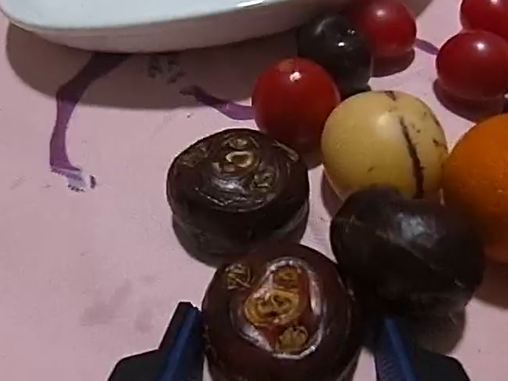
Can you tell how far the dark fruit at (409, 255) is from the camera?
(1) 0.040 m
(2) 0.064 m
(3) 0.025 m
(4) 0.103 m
4
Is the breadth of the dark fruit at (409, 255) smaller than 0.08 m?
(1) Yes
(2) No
1
